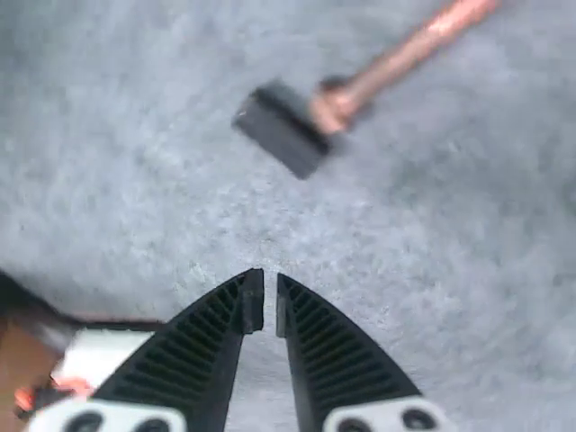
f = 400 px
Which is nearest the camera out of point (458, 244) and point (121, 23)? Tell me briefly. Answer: Point (121, 23).
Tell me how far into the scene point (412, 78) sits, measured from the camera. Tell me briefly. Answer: Approximately 14.6 cm.
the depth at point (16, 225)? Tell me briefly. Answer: About 20.8 cm from the camera.
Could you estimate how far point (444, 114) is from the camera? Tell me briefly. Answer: Estimated at 15.2 cm.
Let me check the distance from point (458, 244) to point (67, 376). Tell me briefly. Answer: Roughly 24.0 cm.
